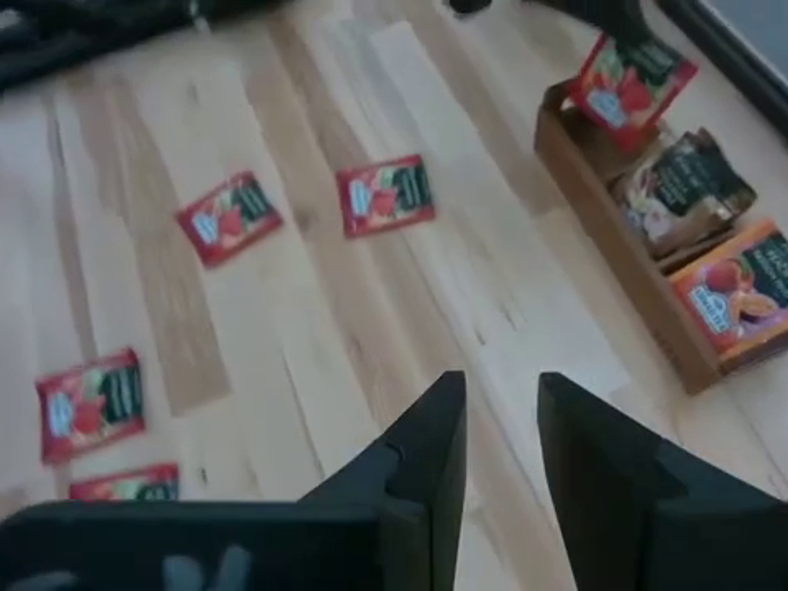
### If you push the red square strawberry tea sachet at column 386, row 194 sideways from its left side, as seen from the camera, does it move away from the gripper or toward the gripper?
Toward the gripper.

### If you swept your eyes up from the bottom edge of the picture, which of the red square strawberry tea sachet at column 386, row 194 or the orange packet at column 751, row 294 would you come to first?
The orange packet.

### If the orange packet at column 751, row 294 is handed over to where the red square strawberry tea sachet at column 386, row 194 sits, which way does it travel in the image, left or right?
Left.

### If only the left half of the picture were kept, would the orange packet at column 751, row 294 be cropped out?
Yes.

